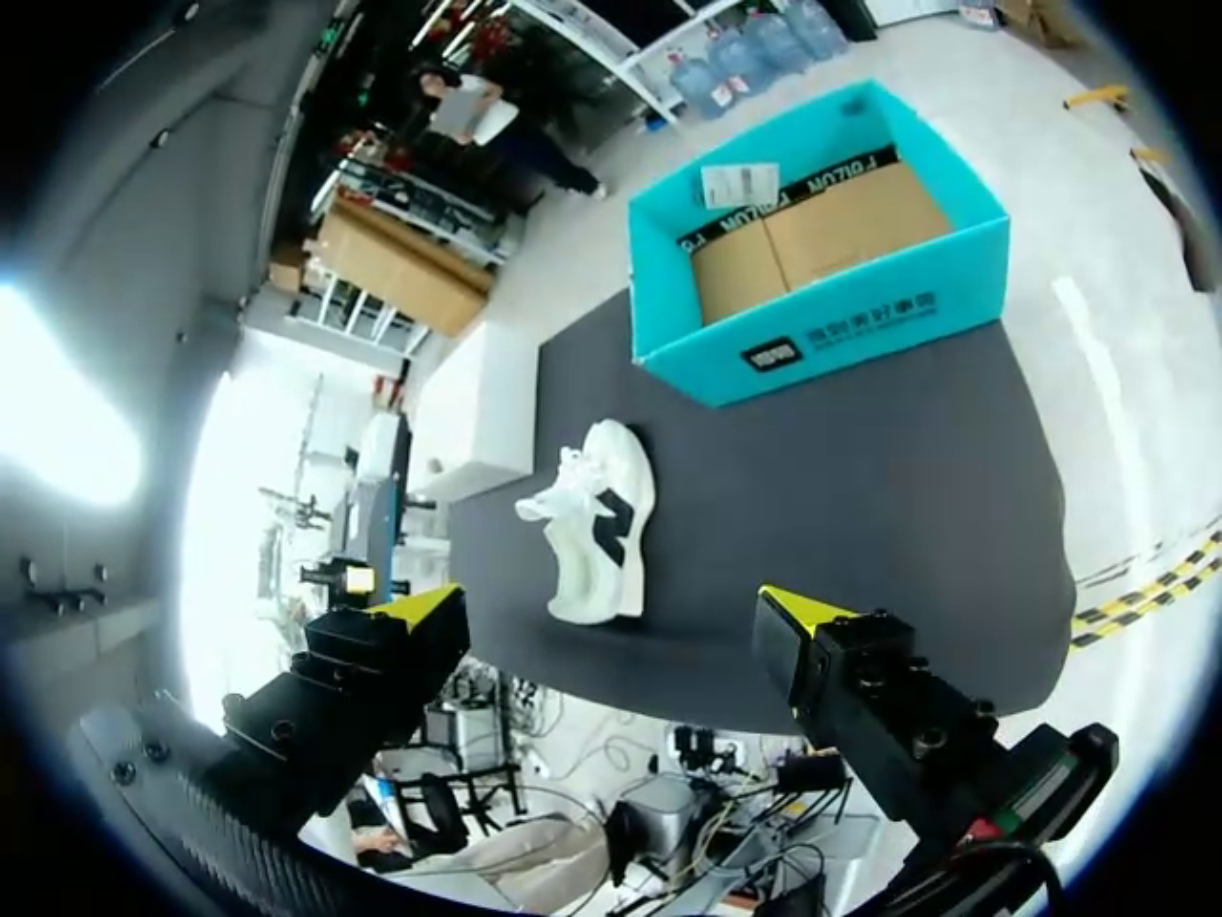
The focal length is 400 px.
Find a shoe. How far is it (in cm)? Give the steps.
Location: (596, 507)
Opposite edges: (570, 450), (624, 615)
Apparent size = sqrt((624 - 570)**2 + (615 - 450)**2) = 174 px
Physical size ~ 24.5 cm
Distance = focal length * physical size / apparent size = 400 * 24.5 / 174 = 56.3 cm
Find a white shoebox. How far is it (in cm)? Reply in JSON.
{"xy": [472, 434], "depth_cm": 70.1}
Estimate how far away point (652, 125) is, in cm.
217.8
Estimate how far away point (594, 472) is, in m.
0.546
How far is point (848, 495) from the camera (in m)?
0.371
